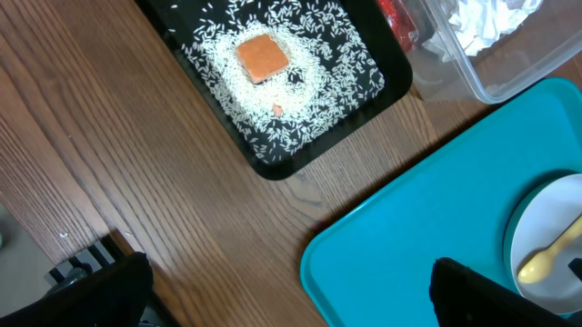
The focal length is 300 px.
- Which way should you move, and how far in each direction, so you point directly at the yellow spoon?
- 31.7 centimetres to the right, 22.4 centimetres down
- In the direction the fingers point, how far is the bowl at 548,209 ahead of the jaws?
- 24.8 centimetres
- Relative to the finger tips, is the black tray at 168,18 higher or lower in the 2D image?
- higher
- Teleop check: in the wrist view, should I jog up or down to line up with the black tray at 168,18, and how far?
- 7.4 centimetres up
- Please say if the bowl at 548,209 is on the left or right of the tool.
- right
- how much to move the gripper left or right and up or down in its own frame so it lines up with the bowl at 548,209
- 33.6 centimetres to the right, 14.9 centimetres down
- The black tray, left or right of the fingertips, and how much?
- 12.0 centimetres to the left
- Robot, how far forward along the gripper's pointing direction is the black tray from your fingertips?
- 24.7 centimetres
